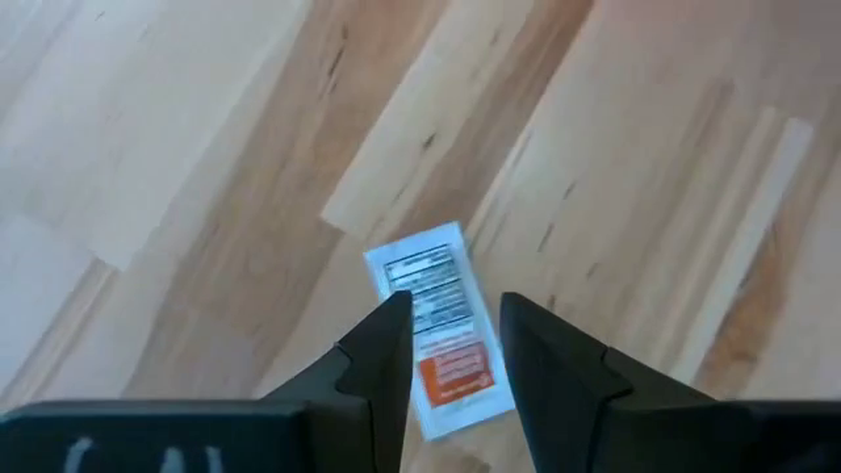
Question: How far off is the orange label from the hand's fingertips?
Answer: It measures 3.2 cm.

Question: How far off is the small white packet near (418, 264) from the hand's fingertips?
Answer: It measures 3.1 cm.

